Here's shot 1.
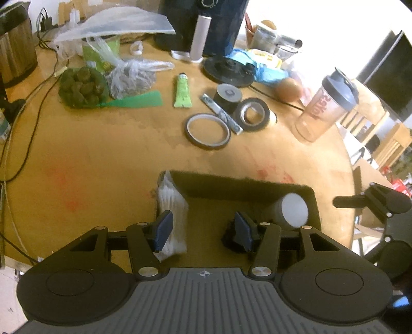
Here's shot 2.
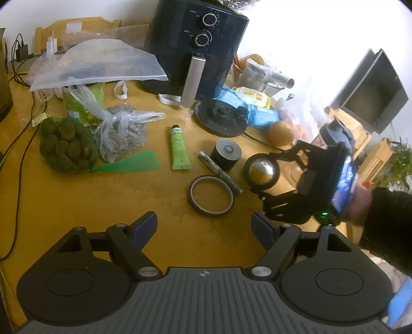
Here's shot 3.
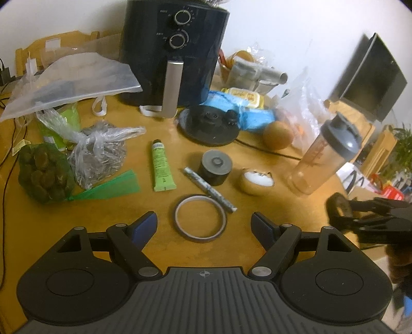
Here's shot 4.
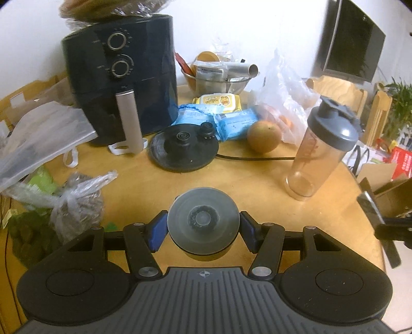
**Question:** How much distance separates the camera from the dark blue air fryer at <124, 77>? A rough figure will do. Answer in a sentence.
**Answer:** The distance between the camera and the dark blue air fryer at <124, 77> comes out to 283 millimetres.

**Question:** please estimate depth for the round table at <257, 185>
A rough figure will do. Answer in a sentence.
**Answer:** The round table at <257, 185> sits 349 millimetres from the camera.

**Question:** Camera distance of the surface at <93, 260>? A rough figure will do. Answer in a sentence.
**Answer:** The distance between the lens and the surface at <93, 260> is 60 millimetres.

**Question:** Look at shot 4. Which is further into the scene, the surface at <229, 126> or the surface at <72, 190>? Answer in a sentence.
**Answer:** Seen from the camera, of the surface at <229, 126> and the surface at <72, 190> the further one is the surface at <229, 126>.

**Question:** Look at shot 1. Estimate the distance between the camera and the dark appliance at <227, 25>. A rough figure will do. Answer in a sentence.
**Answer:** The range from the camera to the dark appliance at <227, 25> is 381 millimetres.

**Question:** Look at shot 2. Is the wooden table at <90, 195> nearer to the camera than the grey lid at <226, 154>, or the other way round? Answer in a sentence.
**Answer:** For the grey lid at <226, 154> versus the wooden table at <90, 195>, closer to the camera is the wooden table.

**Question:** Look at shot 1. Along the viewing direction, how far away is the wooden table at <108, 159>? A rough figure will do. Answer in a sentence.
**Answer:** The range from the camera to the wooden table at <108, 159> is 260 millimetres.

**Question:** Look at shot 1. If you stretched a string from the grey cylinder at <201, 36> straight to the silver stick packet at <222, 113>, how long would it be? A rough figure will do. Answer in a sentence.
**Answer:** The distance separating the grey cylinder at <201, 36> and the silver stick packet at <222, 113> is roughly 204 millimetres.

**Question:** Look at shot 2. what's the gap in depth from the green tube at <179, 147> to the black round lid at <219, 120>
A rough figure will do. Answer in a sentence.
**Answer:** The additional distance from the camera to the black round lid at <219, 120>, beyond the green tube at <179, 147>, is 101 millimetres.

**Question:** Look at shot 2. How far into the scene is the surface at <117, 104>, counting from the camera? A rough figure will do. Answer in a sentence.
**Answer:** The surface at <117, 104> is at a depth of 377 millimetres.

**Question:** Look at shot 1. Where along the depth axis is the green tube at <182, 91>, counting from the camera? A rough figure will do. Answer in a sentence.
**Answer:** The green tube at <182, 91> is at a depth of 356 millimetres.

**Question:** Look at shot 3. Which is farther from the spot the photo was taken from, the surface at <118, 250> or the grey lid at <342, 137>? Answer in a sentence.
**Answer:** Comparing the surface at <118, 250> with the grey lid at <342, 137>, the object at greater depth is the grey lid at <342, 137>.

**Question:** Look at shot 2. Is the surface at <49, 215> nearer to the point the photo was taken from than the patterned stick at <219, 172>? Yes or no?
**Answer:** Yes

